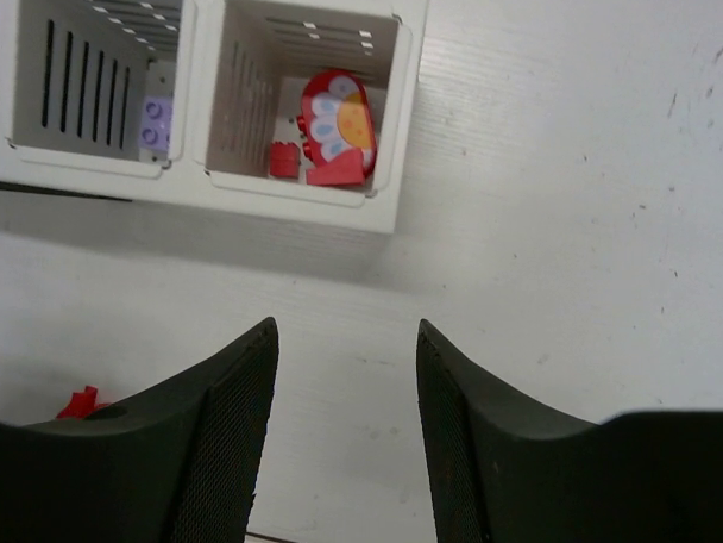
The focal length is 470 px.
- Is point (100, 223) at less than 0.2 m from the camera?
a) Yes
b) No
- b
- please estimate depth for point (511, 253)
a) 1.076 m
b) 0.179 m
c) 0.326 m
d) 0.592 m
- c
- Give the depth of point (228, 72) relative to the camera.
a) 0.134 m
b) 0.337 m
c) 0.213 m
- c
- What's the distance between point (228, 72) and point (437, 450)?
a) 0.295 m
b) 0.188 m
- b
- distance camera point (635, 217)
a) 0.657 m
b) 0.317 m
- b
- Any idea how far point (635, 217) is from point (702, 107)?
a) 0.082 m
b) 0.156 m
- a
